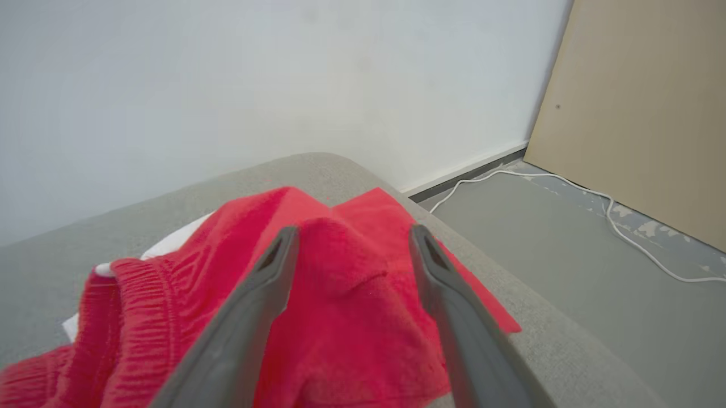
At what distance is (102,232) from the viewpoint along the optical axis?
0.796 feet

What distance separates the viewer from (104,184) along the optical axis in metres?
0.353

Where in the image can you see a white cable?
(610, 206)

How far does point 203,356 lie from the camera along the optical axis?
2.28 inches

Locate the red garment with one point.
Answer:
[345,305]

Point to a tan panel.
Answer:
(641,113)

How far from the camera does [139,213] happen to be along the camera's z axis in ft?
0.814
